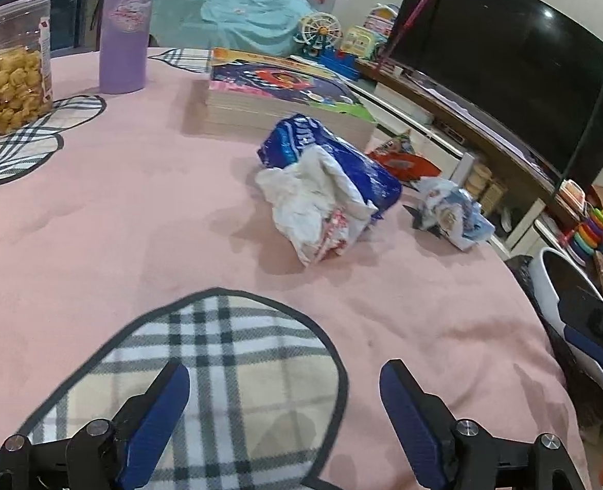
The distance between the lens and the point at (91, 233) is 15.6cm.
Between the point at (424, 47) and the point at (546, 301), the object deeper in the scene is the point at (424, 47).
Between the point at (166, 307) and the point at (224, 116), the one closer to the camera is the point at (166, 307).
